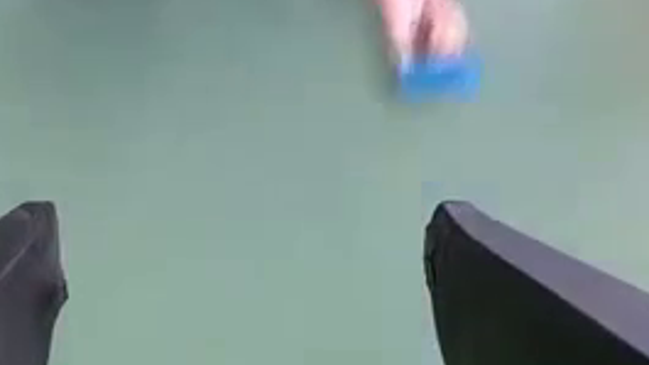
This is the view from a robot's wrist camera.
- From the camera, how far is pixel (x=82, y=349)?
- 237 mm
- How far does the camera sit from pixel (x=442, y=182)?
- 292 mm
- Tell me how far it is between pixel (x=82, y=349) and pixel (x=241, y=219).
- 67 mm
